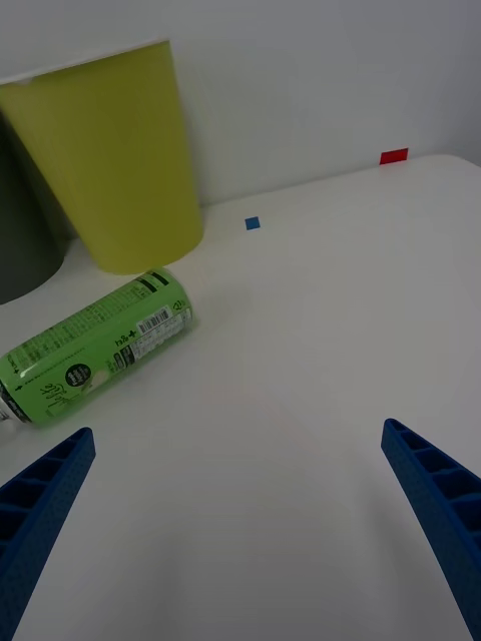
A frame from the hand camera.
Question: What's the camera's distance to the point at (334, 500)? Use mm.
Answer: 230 mm, roughly.

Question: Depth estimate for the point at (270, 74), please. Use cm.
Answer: Its depth is about 53.5 cm.

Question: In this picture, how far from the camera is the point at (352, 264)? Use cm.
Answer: Roughly 42.3 cm from the viewpoint.

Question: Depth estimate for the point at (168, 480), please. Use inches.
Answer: Maybe 10.3 in.

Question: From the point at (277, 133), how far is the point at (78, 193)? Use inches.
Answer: ~12.3 in

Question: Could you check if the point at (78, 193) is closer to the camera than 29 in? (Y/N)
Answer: Y

